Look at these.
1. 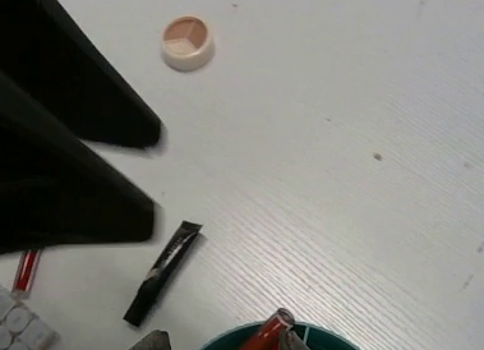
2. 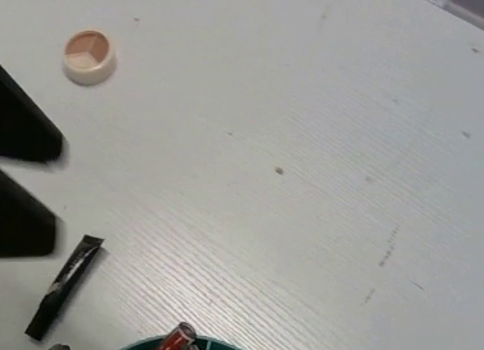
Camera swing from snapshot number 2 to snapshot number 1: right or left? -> Left
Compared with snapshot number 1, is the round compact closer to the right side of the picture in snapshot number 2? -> No
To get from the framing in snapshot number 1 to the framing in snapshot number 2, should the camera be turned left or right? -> Right
